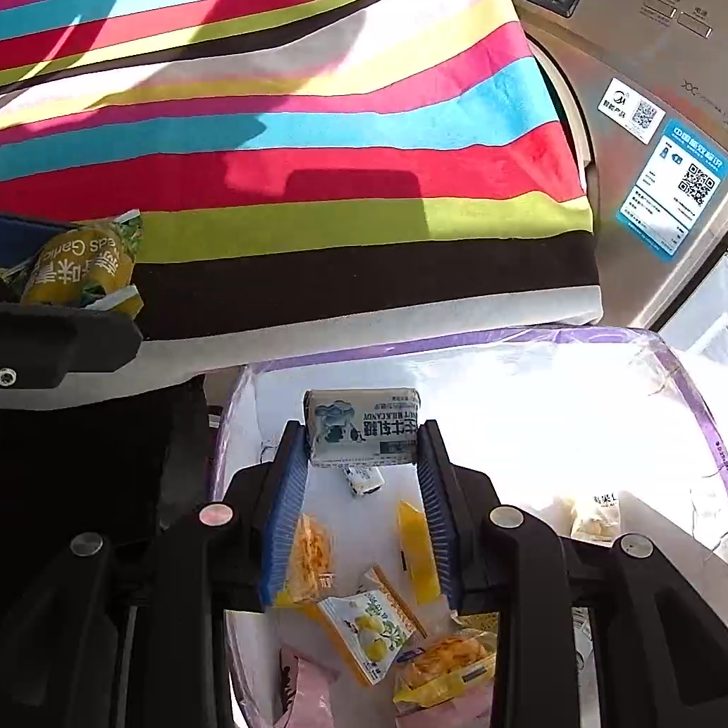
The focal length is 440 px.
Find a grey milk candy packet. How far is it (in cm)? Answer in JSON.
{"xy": [362, 427], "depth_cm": 11.4}
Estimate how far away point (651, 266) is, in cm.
32.0
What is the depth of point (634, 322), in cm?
35.7
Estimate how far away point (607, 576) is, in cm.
6.3
